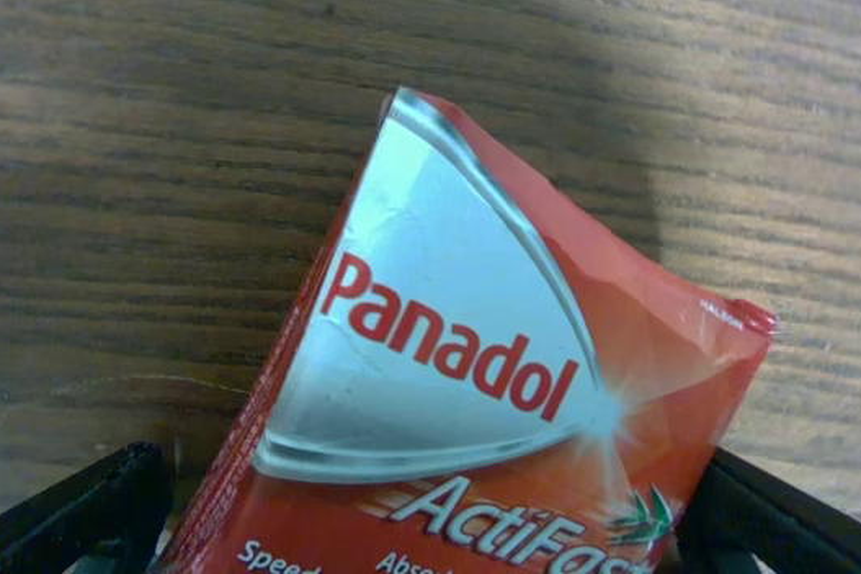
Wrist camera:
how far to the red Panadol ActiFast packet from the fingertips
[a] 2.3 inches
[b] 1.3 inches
[b] 1.3 inches
